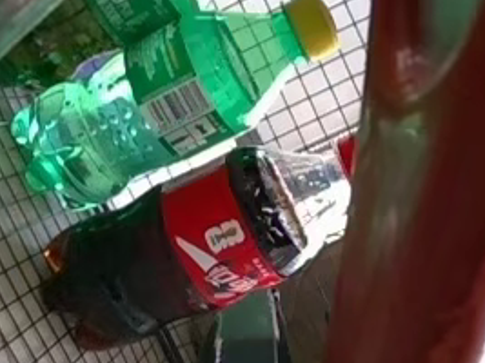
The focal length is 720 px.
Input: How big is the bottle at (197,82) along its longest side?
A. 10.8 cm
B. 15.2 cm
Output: B
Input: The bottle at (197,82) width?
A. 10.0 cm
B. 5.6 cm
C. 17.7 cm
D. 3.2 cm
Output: B
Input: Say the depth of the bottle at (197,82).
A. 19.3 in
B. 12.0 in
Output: B
